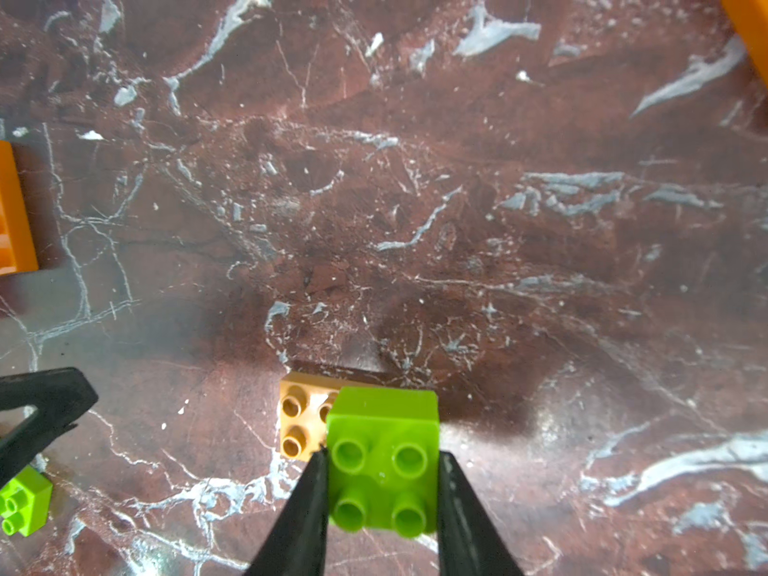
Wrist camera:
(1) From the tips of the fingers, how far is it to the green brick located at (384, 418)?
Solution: 1.7 cm.
